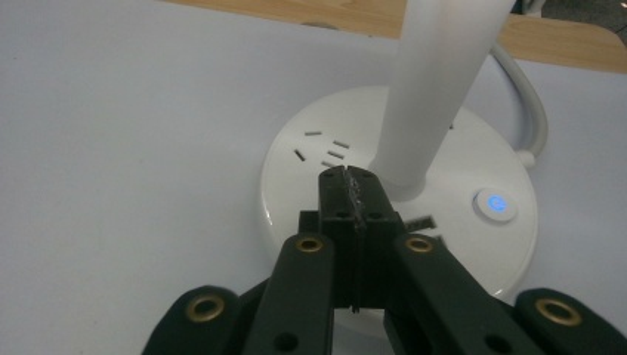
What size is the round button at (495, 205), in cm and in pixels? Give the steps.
Real size: about 1.7 cm
Endpoints: (476, 195), (515, 215)
Size in pixels = sqrt((515 - 476)^2 + (215 - 195)^2) = 44 px
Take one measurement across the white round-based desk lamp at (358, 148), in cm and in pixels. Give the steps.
Real size: about 11.2 cm
Endpoints: (271, 148), (510, 148)
Size in pixels = 510 - 271 = 239 px
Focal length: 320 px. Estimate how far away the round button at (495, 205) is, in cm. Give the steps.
Depth = focal length * real size / size in pixels = 320 * 1.7 / 44 = 12.4 cm
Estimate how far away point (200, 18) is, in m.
0.258
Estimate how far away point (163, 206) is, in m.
0.165
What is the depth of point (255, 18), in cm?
25.9
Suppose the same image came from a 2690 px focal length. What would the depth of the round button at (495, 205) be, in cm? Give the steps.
Depth = focal length * real size / size in pixels = 2690 * 1.7 / 44 = 103.9 cm
